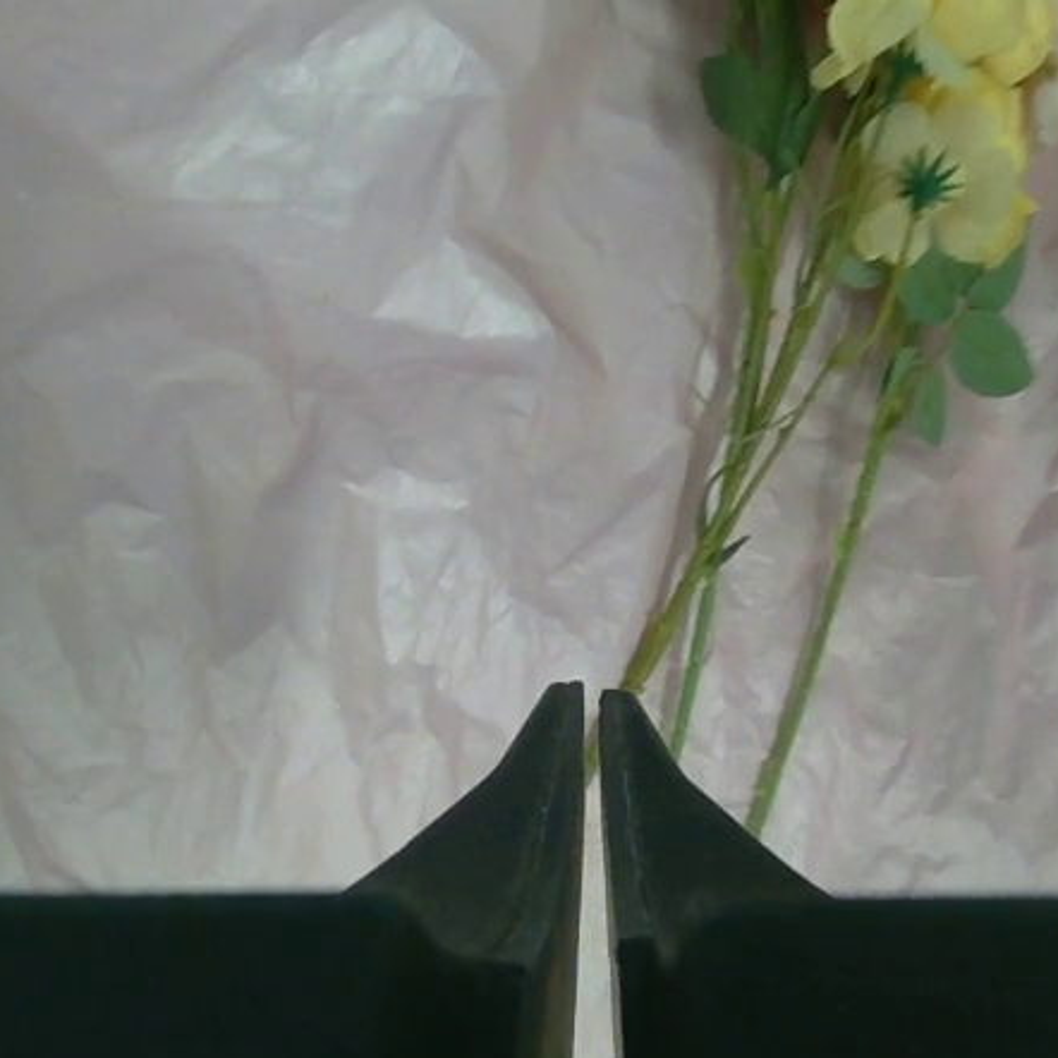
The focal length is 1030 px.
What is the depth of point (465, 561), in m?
0.323
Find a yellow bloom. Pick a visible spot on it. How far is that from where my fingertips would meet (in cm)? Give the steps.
Where the fingertips would meet: pixel (598, 715), depth ≈ 14.9 cm
Yellow bloom: pixel (949, 204), depth ≈ 32.7 cm
Ahead = object depth − fingertip depth = 32.7 − 14.9 = 17.8 cm
Right of the fingertips ≈ 10.9 cm
Down from the fingertips ≈ -14.0 cm
Distance = √(ahead² + right² + down²) = √(17.8² + 10.9² + (-14.0)²) = 25.1 cm
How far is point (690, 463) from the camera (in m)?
0.353
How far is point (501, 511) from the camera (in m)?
0.328
